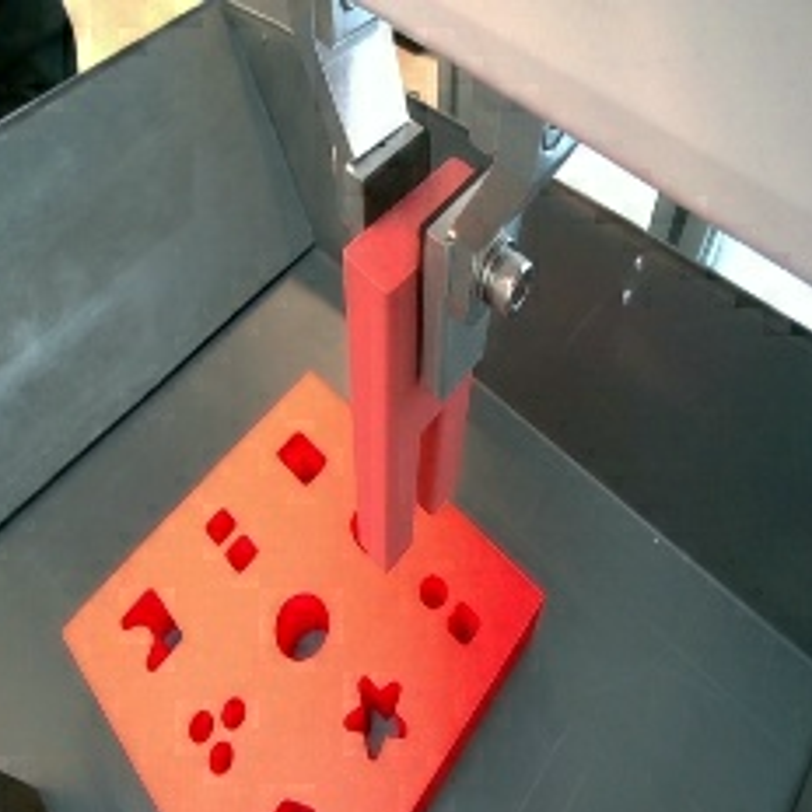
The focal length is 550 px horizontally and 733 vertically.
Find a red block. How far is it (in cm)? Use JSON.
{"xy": [250, 698], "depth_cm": 33.5}
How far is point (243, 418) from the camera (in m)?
0.495
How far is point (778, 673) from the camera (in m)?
0.369
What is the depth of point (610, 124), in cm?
7.0
